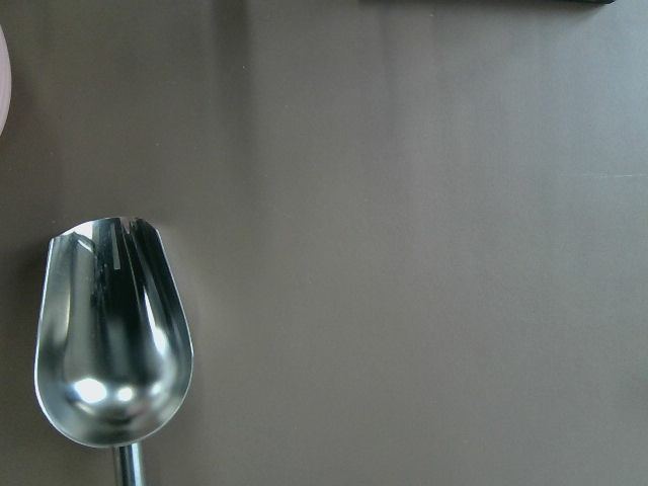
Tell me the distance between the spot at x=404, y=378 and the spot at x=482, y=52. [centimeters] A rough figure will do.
About 26 centimeters
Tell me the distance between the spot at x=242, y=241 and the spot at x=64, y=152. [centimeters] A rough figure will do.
About 14 centimeters
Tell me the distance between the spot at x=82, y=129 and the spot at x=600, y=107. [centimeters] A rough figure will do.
About 40 centimeters
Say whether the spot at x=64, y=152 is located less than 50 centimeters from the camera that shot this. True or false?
True
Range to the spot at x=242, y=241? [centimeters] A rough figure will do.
About 34 centimeters
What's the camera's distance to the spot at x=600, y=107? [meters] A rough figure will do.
About 0.38 meters
